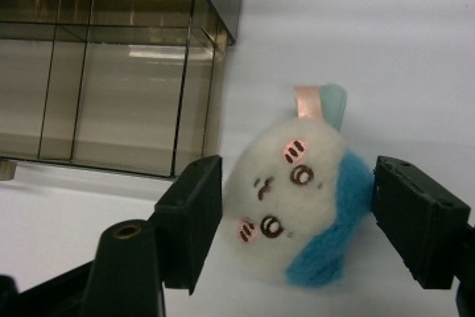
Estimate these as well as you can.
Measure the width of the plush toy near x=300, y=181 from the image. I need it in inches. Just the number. 1.7
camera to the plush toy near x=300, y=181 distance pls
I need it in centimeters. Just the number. 9.7
